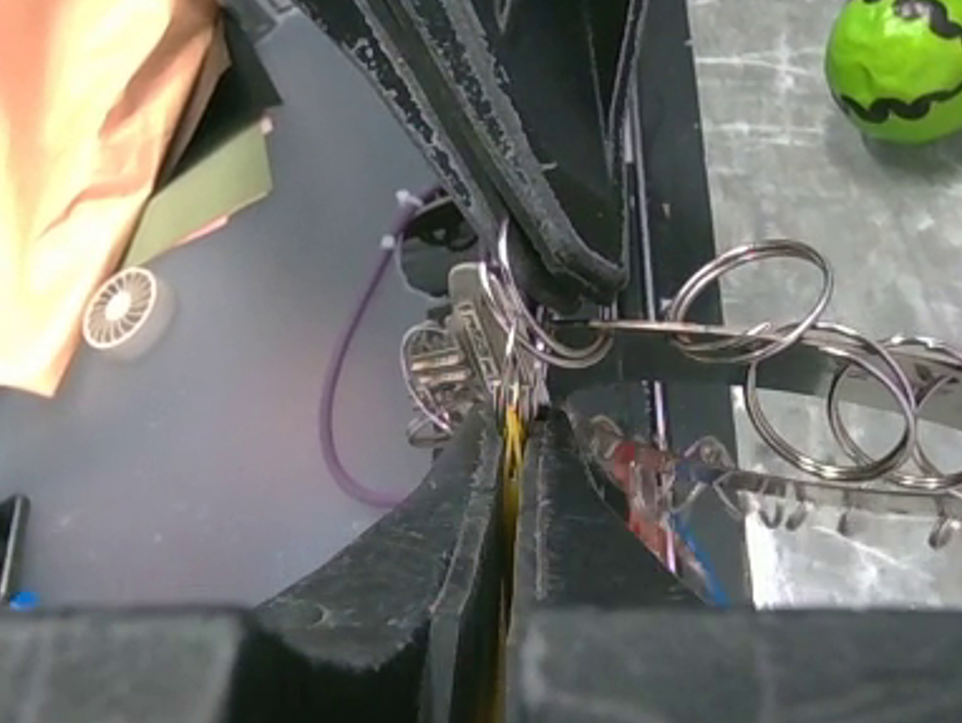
### After a vertical cut through the gripper's center, which piece, right or left, should I keep to get rid of the green ball?
Left.

### If this photo were printed across a two-page spread, which page would the black squiggle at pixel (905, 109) be on, right or left?
Right.

